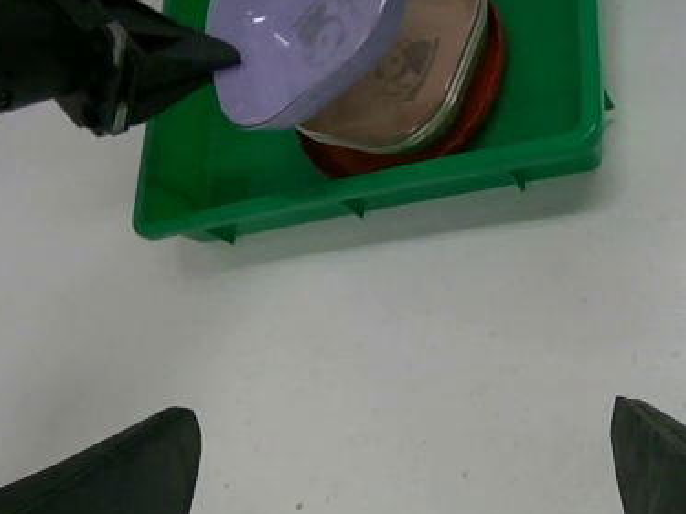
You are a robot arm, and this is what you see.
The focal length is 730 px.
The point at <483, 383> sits 44.4 cm from the camera.
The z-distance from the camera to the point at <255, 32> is 48.9 cm.
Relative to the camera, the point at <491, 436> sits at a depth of 43.1 cm.
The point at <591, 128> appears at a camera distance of 39.0 cm.
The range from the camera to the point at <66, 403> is 66.8 cm.
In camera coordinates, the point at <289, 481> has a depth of 50.5 cm.
